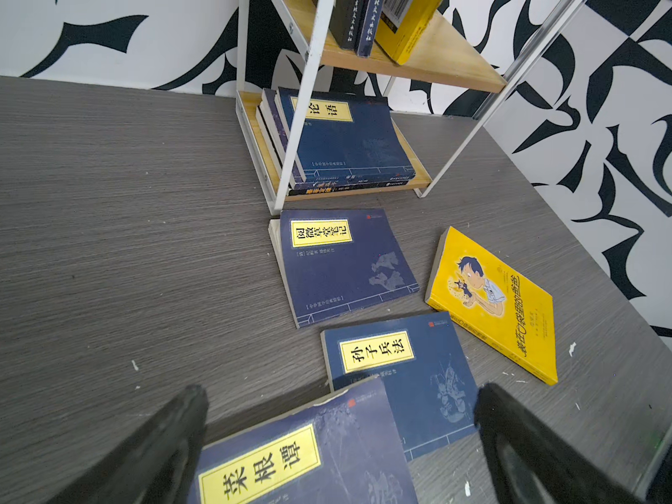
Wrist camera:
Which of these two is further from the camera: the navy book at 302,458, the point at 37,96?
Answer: point at 37,96
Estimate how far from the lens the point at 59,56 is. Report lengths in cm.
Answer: 37.5
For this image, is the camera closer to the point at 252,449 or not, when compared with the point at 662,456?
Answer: yes
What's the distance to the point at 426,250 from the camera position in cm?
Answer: 45.3
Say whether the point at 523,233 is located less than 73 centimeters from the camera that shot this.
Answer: yes
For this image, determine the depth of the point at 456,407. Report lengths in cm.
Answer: 32.7
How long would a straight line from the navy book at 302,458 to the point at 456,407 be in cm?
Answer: 18.5
